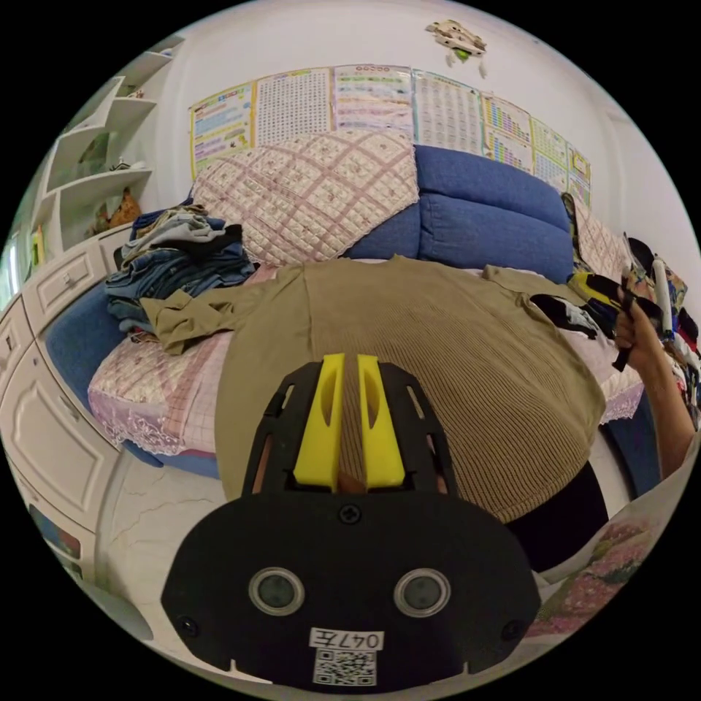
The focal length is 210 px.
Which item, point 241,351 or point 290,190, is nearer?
point 241,351

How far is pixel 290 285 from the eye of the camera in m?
0.981

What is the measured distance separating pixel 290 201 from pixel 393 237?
2.342 feet

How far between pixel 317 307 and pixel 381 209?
859 millimetres

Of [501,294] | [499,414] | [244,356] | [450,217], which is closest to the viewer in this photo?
[499,414]

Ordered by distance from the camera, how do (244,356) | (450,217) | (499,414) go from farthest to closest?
(450,217), (244,356), (499,414)

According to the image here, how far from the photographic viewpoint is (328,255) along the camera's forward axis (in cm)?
120.6

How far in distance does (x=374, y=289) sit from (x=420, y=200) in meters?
0.875

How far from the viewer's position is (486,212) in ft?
3.514

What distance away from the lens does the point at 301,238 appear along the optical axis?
1.153 m

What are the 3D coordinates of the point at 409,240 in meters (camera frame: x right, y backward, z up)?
(0.371, -1.229, 0.788)

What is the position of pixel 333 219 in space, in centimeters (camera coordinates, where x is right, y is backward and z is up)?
(-13.1, -110.1, 85.4)

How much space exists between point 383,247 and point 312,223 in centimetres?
48.4

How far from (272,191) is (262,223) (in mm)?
236

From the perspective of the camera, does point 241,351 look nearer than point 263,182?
Yes

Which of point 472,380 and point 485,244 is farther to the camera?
point 485,244

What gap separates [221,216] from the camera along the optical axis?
3.505 feet

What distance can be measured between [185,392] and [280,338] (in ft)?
1.150

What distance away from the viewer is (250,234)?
1131mm

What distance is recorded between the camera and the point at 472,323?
0.682 metres

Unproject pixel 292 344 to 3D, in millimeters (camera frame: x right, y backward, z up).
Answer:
(-187, -601, 39)

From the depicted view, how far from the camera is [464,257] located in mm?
1207

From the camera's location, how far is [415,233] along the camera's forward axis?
121.0cm
